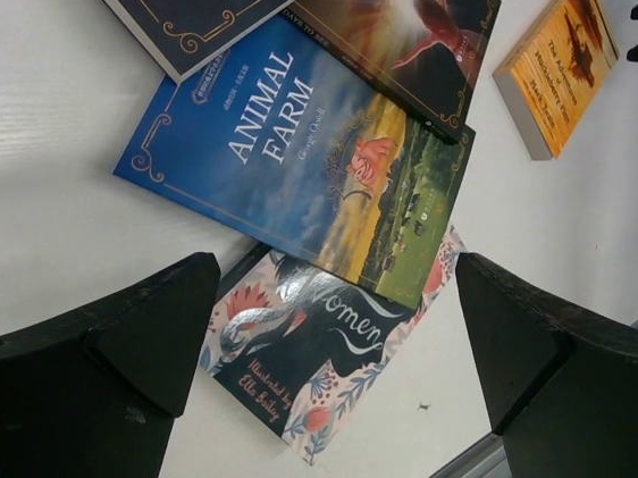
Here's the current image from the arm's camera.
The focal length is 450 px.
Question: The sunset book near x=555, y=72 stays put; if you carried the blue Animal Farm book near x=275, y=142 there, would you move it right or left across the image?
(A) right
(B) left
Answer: A

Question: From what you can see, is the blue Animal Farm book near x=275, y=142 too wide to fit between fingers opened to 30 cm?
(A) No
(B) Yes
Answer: A

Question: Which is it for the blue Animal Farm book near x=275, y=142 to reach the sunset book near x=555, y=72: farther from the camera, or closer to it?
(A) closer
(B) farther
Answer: B

